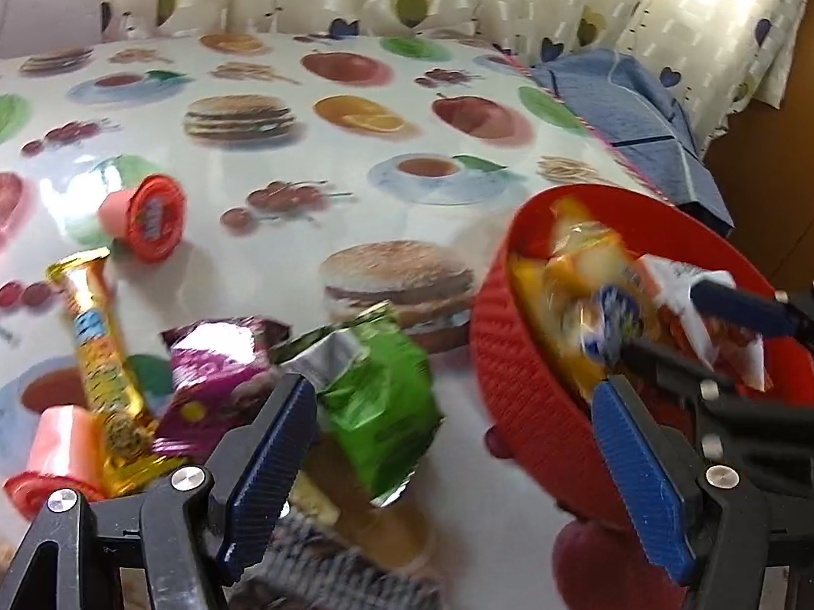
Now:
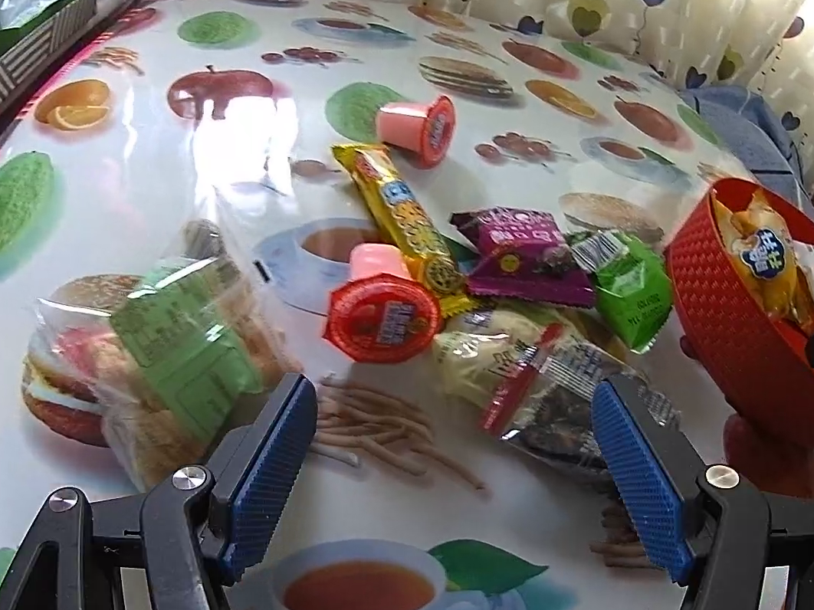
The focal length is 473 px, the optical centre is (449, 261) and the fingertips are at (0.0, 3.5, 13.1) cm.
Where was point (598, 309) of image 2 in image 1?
[331, 440]
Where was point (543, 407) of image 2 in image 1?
[234, 607]
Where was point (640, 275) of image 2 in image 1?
[382, 391]
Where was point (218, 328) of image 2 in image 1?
out of view
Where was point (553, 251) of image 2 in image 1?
[245, 387]
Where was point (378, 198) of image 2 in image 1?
[75, 336]
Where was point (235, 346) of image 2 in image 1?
out of view
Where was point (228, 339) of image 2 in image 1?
out of view
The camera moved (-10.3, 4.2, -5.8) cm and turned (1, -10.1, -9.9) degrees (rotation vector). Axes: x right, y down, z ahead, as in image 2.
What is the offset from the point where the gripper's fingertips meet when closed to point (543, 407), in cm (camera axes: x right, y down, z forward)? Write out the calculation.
In image 1: (234, 607)
Lens distortion: too large to triangulate
Estimated depth ≈ 17.5 cm
Right of the camera ≈ 3.7 cm
Down from the camera ≈ 5.7 cm
From the fingertips = (right, down, depth) - fingertips = (3.7, 5.7, 17.5) - (0.0, 3.5, 13.1) = (3.7, 2.2, 4.4) cm
If I closed now, would that point be between the fingertips? no
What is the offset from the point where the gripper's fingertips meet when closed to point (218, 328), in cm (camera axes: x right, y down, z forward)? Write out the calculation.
In image 1: out of view, so can't triangulate
Estimated depth ≈ 12.8 cm
Right of the camera ≈ -6.9 cm
Down from the camera ≈ 2.0 cm
From the fingertips = (right, down, depth) - fingertips = (-6.9, 2.0, 12.8) - (0.0, 3.5, 13.1) = (-6.9, -1.5, -0.3) cm
If I closed now, would that point be between the fingertips? no
